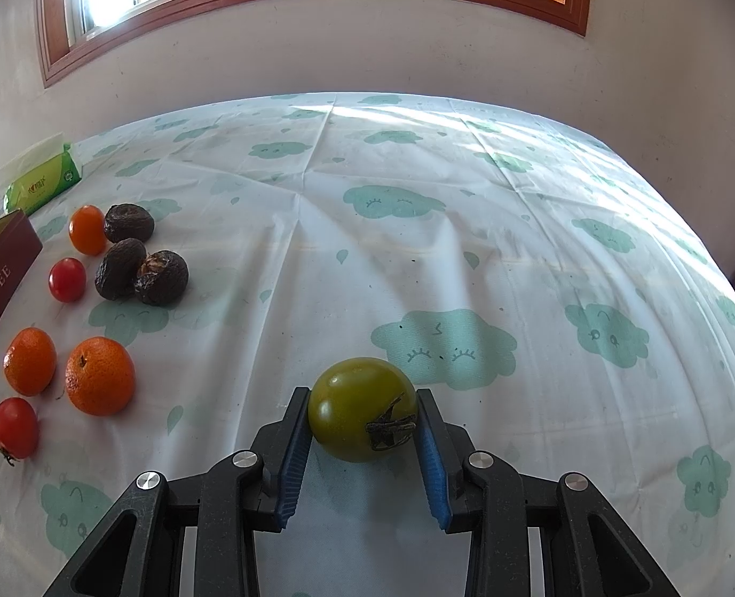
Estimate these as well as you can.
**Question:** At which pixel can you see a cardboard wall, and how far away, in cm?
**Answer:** not found

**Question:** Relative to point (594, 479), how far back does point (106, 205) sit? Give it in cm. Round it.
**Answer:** 14

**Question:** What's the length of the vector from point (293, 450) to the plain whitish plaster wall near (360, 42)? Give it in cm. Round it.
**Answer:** 77

